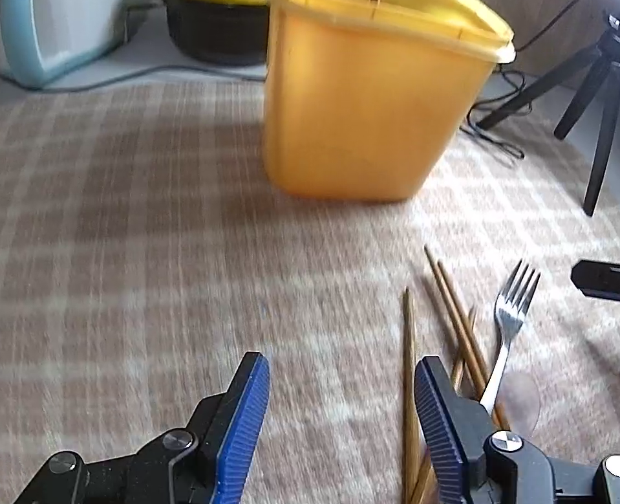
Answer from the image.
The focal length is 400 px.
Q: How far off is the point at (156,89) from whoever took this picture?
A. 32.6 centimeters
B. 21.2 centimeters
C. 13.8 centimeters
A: A
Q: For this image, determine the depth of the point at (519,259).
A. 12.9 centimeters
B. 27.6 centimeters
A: B
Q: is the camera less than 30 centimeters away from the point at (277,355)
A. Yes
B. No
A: A
